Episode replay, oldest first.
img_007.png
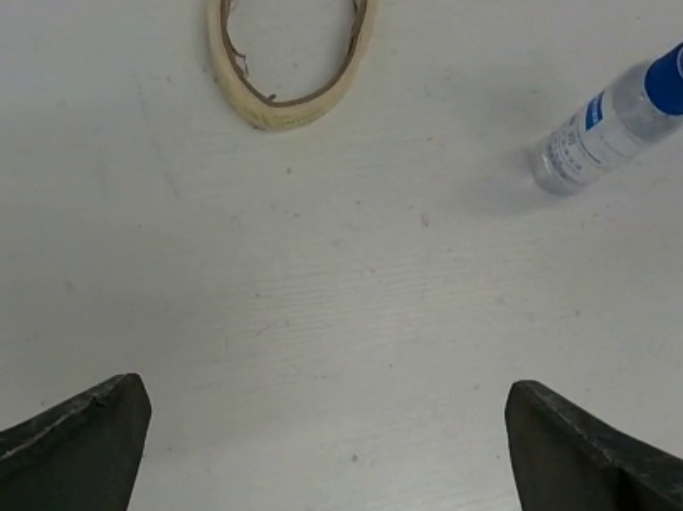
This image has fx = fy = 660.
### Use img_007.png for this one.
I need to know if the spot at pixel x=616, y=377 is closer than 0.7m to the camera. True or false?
true

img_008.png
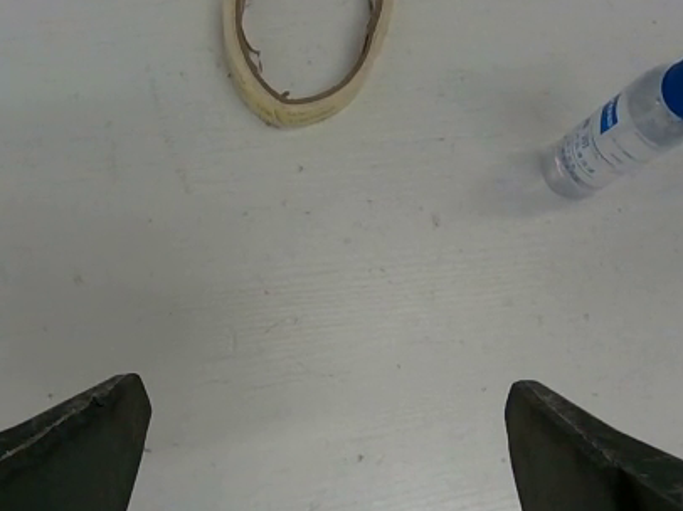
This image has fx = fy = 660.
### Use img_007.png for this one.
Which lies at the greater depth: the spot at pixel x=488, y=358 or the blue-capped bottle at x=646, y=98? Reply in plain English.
That's the spot at pixel x=488, y=358.

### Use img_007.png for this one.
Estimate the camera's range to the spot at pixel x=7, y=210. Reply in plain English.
It's about 0.296m away.

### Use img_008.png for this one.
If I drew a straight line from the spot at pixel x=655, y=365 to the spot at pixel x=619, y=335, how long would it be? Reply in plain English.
They're about 0.024m apart.

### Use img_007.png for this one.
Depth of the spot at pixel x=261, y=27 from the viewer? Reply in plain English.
It's 0.333m away.

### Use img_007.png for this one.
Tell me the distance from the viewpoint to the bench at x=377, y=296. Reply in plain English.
That's 0.313m.

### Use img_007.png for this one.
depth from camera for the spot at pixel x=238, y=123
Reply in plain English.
Close to 0.321m.

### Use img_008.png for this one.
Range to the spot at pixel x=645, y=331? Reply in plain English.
The spot at pixel x=645, y=331 sits about 0.329m away.

